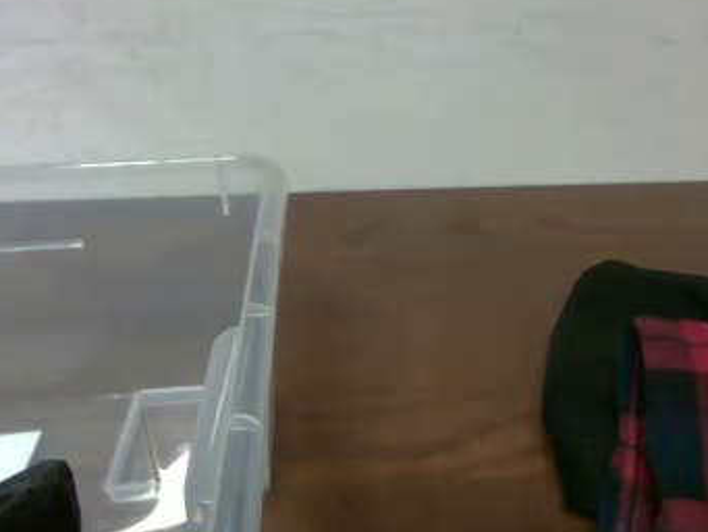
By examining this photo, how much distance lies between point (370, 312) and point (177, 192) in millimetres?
171

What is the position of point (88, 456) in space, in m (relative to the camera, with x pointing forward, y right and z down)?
(0.339, -0.130, 0.093)

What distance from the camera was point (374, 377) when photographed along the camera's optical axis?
1.299 ft

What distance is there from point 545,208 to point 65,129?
0.412m

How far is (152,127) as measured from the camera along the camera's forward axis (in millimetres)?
580

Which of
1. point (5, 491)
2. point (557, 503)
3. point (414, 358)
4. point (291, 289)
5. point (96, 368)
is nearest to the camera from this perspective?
point (5, 491)

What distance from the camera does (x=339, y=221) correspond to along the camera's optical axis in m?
0.577

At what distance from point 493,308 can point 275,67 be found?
10.62 inches

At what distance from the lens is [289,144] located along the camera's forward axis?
0.591 metres

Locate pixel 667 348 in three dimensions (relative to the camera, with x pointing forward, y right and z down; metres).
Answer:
(0.254, 0.123, 0.032)

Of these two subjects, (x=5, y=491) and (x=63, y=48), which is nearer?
(x=5, y=491)

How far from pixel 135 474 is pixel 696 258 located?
0.417m

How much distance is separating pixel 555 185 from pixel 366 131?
7.28 inches

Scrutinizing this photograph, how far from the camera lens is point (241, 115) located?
0.577 metres

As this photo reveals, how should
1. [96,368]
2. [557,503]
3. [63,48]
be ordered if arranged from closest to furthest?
[557,503]
[96,368]
[63,48]

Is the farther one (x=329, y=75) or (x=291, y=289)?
(x=329, y=75)

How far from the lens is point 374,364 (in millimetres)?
406

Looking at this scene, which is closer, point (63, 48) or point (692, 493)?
point (692, 493)

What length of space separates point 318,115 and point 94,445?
0.335 metres

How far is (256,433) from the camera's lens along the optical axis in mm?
197

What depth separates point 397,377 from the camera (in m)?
0.395

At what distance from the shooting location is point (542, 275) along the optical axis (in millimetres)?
486

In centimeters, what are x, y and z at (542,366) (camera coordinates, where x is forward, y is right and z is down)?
(39.5, 11.3, 6.0)
